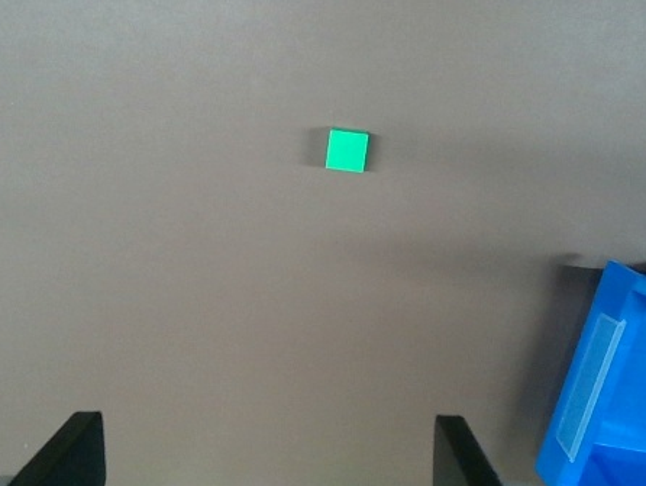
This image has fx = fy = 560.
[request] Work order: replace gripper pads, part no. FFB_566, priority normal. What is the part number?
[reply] The part number is FFB_566.
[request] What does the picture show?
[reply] A small green cube lies on a plain greyish surface, with part of a blue bin at the right and two dark gripper fingers at the bottom edge.
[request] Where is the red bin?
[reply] The bin isn't red; it's blue, and it's at the lower right edge.
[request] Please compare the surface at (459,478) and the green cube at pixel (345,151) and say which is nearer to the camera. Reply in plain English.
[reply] Of the surface at (459,478) and the green cube at pixel (345,151), nearest the camera position is the surface at (459,478).
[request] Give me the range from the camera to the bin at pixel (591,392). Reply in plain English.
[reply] Seen from the camera, the bin at pixel (591,392) lies at a depth of 549 mm.
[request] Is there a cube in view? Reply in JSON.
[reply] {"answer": "yes"}
